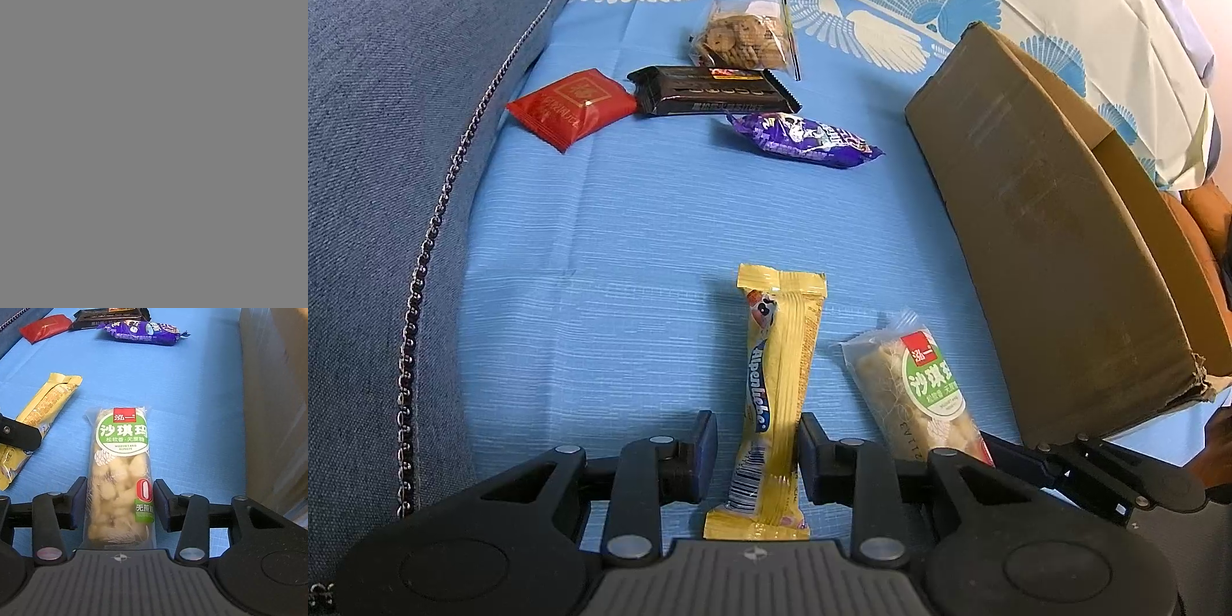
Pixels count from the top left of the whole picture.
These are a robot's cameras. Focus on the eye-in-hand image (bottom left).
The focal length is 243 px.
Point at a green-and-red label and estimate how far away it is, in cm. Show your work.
Pixel: (122, 437)
Edges: (96, 432), (147, 432)
Apparent size = 147 - 96 = 51 px
Actual size ≈ 3.3 cm
Depth = focal length · actual size / apparent size = 243 · 3.3 / 51 = 15.7 cm
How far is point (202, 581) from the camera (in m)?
0.05
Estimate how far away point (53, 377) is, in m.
0.22
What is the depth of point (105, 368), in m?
0.27
